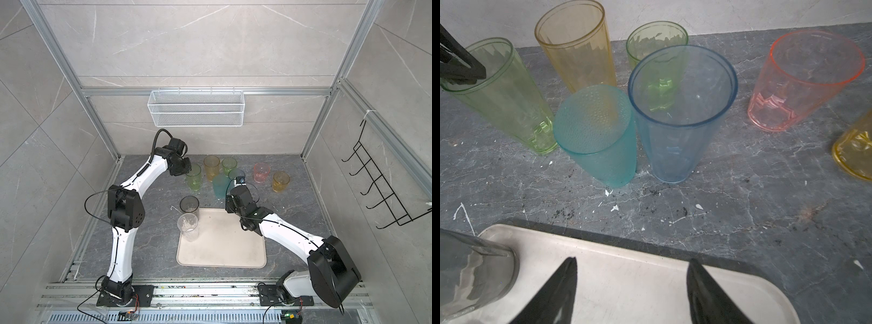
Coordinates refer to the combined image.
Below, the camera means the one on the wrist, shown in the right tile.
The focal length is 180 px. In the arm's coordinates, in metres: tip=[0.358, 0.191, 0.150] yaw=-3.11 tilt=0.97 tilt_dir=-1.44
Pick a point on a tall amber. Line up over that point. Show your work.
Tall amber: at (577, 45)
Spot straight below the gripper: (646, 265)
Gap right in the image ~ -0.053 m
Gap up in the image ~ 0.191 m
Image right, in the arm's axes = (cos(yaw), sin(yaw)) = (cos(-3.11), sin(-3.11)) = (-1.000, -0.032)
Image up, in the arm's axes = (-sin(yaw), cos(yaw)) = (0.032, -1.000)
Move = gap right * image right + gap up * image up = -0.053 * (-1.000, -0.032) + 0.191 * (0.032, -1.000) = (0.059, -0.189) m
Target = tip + move = (0.358, 0.191) + (0.059, -0.189) = (0.417, 0.002) m
Length of the move = sqrt(0.059**2 + (-0.189)**2) = 0.198 m
Lined up before the move (within 0.02 m)? 0.198 >= 0.02, so no
